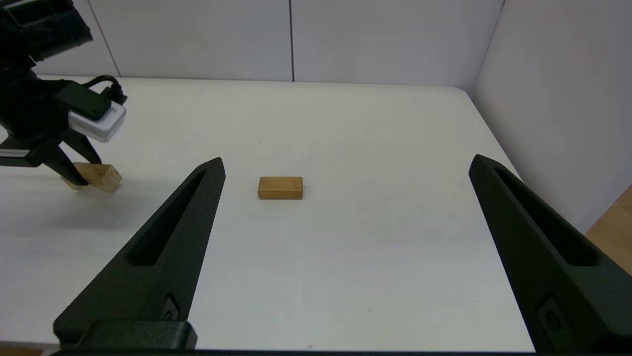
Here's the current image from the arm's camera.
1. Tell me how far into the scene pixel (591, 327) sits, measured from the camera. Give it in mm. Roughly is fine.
Approximately 63 mm
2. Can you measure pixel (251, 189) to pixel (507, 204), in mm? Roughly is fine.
Approximately 344 mm
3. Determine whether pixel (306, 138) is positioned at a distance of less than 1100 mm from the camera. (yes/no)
Yes
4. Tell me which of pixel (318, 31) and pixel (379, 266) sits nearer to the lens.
Pixel (379, 266)
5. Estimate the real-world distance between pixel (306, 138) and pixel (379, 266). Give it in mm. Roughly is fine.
Approximately 237 mm
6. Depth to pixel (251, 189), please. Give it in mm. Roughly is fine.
Approximately 409 mm
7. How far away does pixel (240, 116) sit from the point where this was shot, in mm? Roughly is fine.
Approximately 538 mm
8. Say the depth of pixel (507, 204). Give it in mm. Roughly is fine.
Approximately 95 mm
